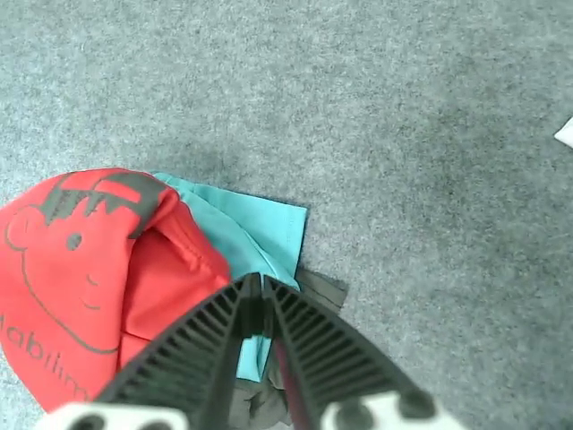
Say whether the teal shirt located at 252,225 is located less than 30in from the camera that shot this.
Yes
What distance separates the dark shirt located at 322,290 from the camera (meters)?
Maybe 0.284m.
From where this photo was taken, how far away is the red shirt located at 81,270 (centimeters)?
21.1cm or so.
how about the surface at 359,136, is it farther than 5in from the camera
Yes
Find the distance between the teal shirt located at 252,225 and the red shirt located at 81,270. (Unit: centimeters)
Close to 12.1cm.
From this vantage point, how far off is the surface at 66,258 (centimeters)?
21.3cm.
